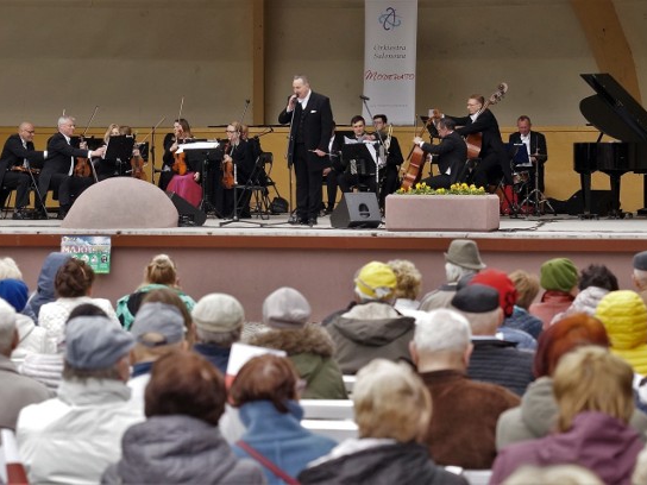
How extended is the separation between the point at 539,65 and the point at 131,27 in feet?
21.6

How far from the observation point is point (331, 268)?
19.4m

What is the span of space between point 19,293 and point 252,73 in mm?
23587

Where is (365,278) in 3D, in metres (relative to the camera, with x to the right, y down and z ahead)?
(0.22, 0.19, 11.38)

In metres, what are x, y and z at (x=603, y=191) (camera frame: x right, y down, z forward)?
(3.38, -0.61, 26.84)

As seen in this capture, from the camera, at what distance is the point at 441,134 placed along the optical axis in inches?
976

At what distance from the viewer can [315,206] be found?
23.0 metres

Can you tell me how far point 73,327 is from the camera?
7.58 m

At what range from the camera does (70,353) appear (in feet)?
24.4

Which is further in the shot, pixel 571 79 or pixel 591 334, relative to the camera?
pixel 571 79

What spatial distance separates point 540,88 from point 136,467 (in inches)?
1115

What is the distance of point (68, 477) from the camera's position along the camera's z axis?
23.8 ft

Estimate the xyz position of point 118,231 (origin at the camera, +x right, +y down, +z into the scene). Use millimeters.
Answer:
(-1825, -101, 19787)

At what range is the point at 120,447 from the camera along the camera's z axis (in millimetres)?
6942

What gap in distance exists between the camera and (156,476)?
603 cm

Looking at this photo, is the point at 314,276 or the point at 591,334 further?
the point at 314,276

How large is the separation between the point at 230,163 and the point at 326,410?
18930mm

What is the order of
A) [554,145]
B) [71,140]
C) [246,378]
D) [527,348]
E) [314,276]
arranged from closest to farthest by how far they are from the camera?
[246,378], [527,348], [314,276], [71,140], [554,145]

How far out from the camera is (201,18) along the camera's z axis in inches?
1399

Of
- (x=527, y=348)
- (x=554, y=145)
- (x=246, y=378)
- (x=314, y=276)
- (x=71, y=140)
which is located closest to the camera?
(x=246, y=378)

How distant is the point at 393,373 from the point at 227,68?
29.5 metres

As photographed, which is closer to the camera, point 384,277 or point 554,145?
point 384,277

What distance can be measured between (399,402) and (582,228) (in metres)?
15.0
